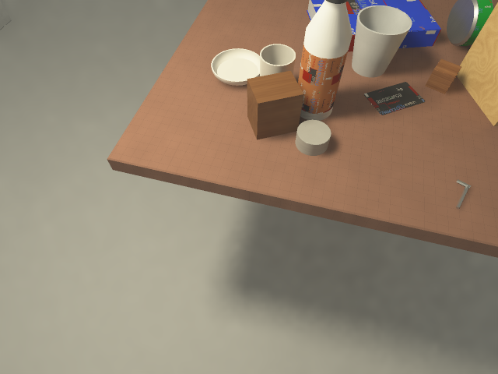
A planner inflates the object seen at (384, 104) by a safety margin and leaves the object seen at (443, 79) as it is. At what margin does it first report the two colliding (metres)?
About 0.023 m
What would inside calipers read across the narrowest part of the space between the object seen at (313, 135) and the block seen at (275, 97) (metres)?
About 0.007 m
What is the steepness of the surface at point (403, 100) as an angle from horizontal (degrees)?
About 0°
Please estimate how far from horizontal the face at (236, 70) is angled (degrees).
About 0°
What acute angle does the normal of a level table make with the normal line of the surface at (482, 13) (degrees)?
About 45°
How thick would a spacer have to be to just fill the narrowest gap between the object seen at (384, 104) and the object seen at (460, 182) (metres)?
About 0.146 m
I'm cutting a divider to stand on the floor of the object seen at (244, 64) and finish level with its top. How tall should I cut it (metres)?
About 0.014 m
